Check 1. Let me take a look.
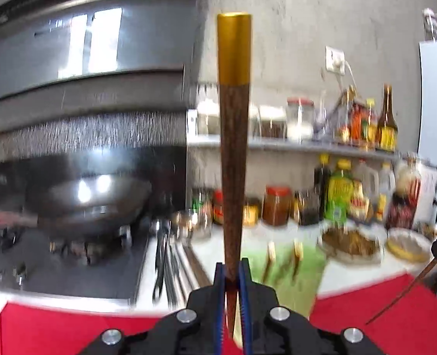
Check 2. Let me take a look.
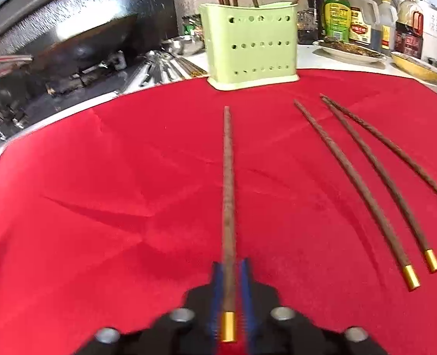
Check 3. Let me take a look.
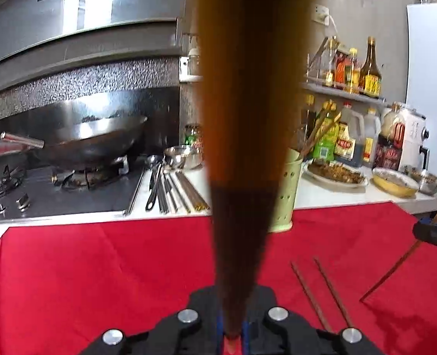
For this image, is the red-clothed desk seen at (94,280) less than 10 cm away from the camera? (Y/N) N
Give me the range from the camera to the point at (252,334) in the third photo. 6.7 cm
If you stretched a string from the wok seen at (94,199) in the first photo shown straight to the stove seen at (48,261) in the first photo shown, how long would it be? 23.9 cm
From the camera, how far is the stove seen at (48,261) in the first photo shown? 48.3 cm
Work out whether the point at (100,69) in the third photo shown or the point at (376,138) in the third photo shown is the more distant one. the point at (376,138) in the third photo shown
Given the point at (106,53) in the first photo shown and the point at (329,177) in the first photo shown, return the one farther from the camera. the point at (329,177) in the first photo shown
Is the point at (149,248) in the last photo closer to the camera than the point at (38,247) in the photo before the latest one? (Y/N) N
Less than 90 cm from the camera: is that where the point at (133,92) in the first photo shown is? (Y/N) Y
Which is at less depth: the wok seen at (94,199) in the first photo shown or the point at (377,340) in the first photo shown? the point at (377,340) in the first photo shown
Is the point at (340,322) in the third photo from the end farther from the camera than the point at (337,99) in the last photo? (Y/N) N
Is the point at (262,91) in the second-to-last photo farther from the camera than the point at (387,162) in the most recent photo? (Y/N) N
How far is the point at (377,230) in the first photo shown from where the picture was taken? 76.1 cm
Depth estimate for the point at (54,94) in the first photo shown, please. 62.0 cm
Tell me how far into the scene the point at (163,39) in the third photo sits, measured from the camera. 69.3 cm
